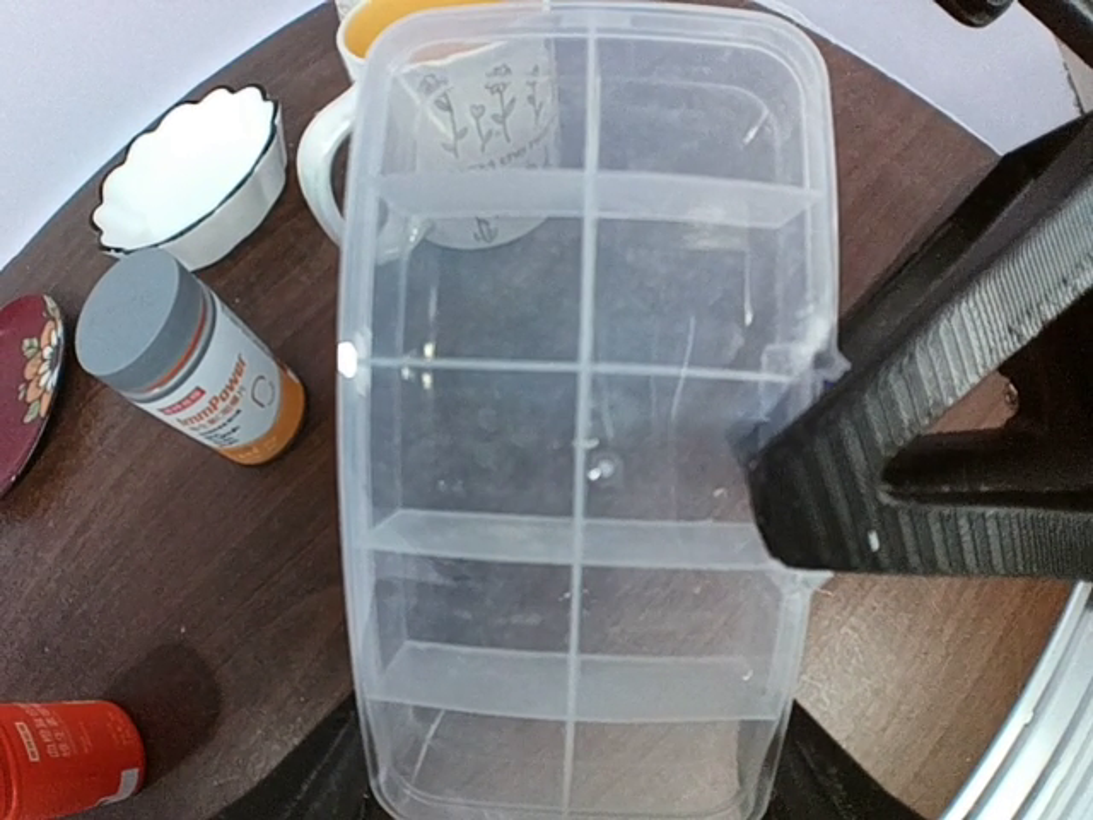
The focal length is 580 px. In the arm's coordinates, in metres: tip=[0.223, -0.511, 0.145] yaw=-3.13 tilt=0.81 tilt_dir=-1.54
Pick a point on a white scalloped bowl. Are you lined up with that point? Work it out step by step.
White scalloped bowl: at (198, 180)
Spot straight below the gripper: (567, 725)
Offset right in the picture ≈ -0.246 m
Offset up in the picture ≈ 0.278 m
Picture right, in the arm's axes = (cos(yaw), sin(yaw)) = (cos(-3.13), sin(-3.13)) = (-1.000, -0.012)
Picture up, in the arm's axes = (-sin(yaw), cos(yaw)) = (0.012, -1.000)
Move = offset right × picture right + offset up × picture up = -0.246 × (-1.000, -0.012) + 0.278 × (0.012, -1.000) = (0.249, -0.275) m
New position = tip + move = (0.223, -0.511) + (0.249, -0.275) = (0.472, -0.786) m
Distance to move = √(0.249² + (-0.275)²) = 0.371 m
Lined up (within 0.02 m)? 0.371 ≥ 0.02, so no
